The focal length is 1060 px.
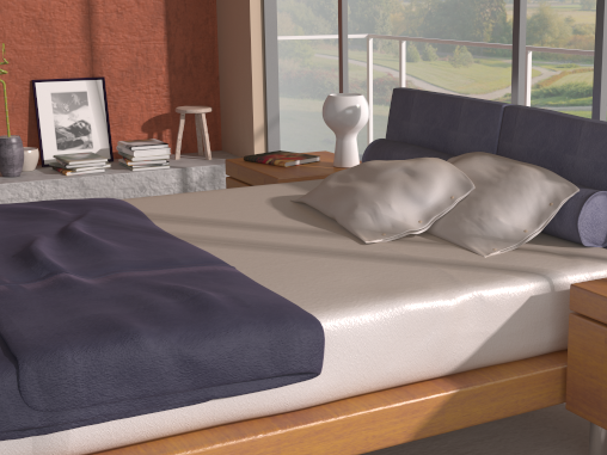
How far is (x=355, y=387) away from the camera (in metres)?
2.85

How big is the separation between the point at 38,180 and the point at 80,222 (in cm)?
292

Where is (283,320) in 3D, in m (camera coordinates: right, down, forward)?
(-0.05, 0.24, 2.71)

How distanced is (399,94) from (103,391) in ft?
8.40

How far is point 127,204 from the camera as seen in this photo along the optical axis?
163 inches

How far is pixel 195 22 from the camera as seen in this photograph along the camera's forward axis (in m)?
7.33

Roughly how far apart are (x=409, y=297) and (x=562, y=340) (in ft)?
1.87

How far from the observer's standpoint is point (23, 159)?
21.8ft

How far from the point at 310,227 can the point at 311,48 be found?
67.8 ft

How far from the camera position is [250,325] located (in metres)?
2.67

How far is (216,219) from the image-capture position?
3926 mm

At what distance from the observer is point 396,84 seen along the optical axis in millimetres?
23723

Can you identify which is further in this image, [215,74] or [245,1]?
[215,74]

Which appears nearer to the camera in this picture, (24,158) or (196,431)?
(196,431)

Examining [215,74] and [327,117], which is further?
[215,74]

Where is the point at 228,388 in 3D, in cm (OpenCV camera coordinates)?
(-18, 40, 265)

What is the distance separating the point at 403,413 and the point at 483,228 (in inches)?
32.5

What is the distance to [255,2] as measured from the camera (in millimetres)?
6875

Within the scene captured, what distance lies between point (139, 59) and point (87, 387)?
16.4ft

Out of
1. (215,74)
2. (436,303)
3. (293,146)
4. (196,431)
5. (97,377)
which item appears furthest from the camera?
(293,146)

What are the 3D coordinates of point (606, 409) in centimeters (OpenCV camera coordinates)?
(85, 51, 291)

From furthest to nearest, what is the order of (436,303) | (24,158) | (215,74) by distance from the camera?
(215,74), (24,158), (436,303)

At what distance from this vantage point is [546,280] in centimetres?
309
